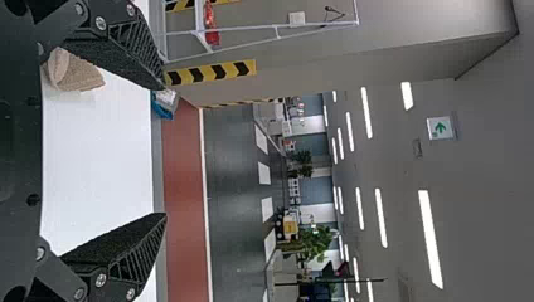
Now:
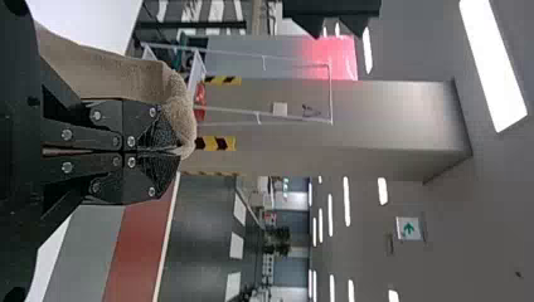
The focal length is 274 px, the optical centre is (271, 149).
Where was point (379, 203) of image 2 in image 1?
[404, 109]
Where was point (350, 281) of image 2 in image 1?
[377, 189]
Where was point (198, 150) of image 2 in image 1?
[218, 79]
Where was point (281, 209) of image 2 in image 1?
[299, 134]
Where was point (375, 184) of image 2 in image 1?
[399, 90]
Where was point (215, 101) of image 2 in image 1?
[227, 21]
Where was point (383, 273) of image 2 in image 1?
[411, 176]
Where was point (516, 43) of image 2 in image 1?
out of view
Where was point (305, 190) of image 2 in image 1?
[320, 112]
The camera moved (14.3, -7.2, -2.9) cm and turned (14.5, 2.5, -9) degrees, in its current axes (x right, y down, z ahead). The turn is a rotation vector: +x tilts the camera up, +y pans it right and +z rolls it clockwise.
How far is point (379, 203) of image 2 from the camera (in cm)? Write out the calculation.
Same point in image 1: (404, 109)
Lens distortion: small
Without the rotation = (404, 109) rotated by (-14.5, -2.5, 9) degrees = (389, 199)
Disparity in x = 389 - 379 = 10 px
Pixels from centre = 389 - 271 = 118 px
Depth = (focal length * move right - pixels from centre * move ahead) / disparity = (274 * 14.3 - 118 * (-2.9)) / 10 = (3918.2 - (-342.2)) / 10 = 4260.4 / 10 = 426.0 cm
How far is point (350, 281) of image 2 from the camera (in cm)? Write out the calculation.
Same point in image 1: (377, 189)
Lens distortion: small
Without the rotation = (377, 189) rotated by (-14.5, -2.5, 9) degrees = (358, 279)
Disparity in x = 358 - 350 = 8 px, too small to triangulate
Depth ≈ 578.5 cm
